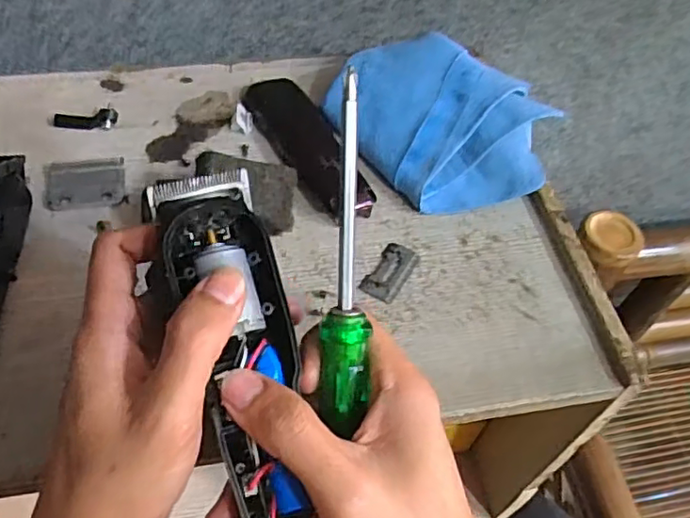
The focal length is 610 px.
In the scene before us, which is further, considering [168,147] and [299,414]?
[168,147]

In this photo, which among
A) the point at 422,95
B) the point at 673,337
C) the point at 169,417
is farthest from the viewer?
the point at 673,337

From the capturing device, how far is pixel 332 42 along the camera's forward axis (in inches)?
20.46

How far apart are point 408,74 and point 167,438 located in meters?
0.298

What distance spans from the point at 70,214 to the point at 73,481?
195mm

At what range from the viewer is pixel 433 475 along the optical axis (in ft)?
0.802

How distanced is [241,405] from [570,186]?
23.38 inches

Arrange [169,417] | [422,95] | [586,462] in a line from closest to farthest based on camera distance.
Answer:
[169,417] < [422,95] < [586,462]

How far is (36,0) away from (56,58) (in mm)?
48

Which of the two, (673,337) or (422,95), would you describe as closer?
(422,95)

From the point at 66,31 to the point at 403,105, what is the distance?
26.6cm

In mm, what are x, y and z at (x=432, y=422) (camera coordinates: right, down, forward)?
(36, 68, 255)

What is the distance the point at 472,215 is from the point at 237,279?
0.643 ft

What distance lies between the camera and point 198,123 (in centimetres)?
43.5

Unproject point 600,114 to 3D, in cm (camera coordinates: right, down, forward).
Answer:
(26.4, -14.9, 63.2)

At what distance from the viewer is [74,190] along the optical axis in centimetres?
38.7

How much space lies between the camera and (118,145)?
41.2cm

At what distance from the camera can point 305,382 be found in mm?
262

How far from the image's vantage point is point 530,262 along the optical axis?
1.234 ft

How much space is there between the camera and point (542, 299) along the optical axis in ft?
1.182

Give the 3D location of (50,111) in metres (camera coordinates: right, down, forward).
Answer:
(-0.205, -0.103, 0.427)

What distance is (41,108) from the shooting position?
42.9 centimetres

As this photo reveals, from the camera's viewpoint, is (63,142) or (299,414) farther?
(63,142)
